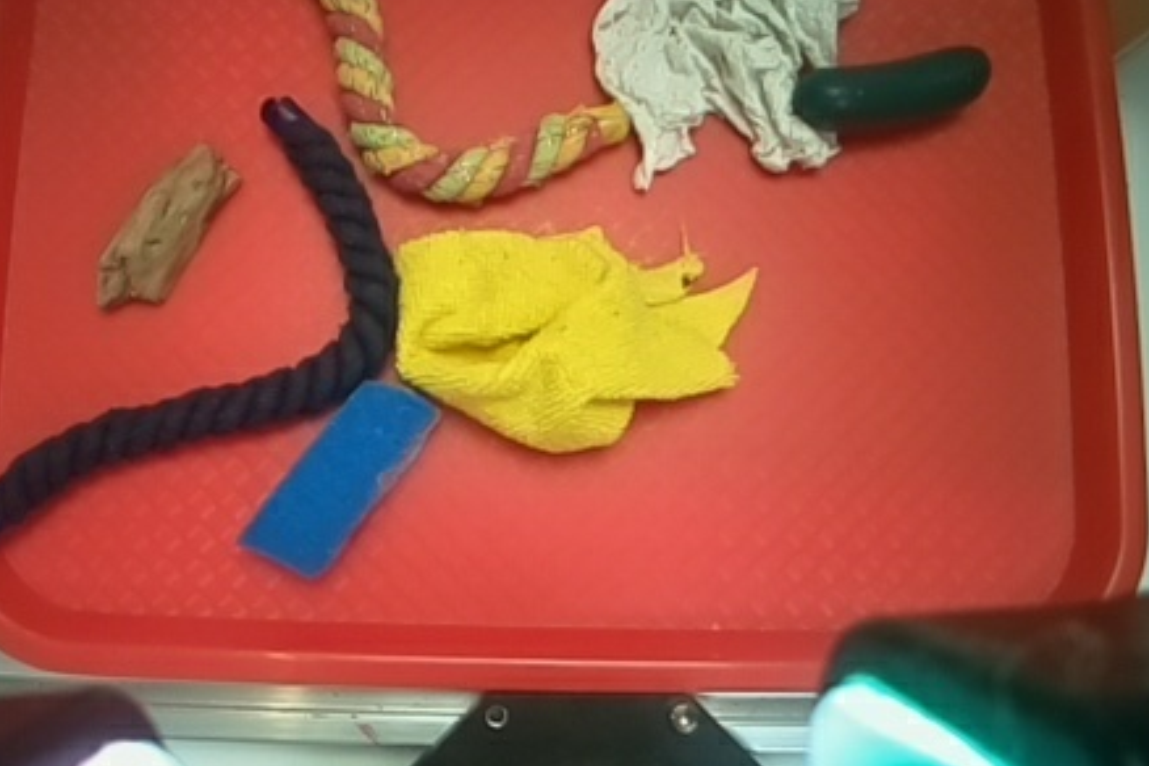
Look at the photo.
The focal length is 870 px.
Query: Could the gripper sweep through the whole right half of the photo and hit the brown wood chunk?
Result: no
Query: Suppose the plastic pickle stays put and the blue sponge gets nudged away from it. Seen from the camera, does the blue sponge slide left or right?
Result: left
Query: A list of the two items meant to run from left to right was accidentally written right to left. Which item heads that mistaken list, the brown wood chunk or the plastic pickle?
Result: the plastic pickle
Query: Trimming the image from the top edge downward, which of the brown wood chunk or the plastic pickle stays visible longer?
Result: the brown wood chunk
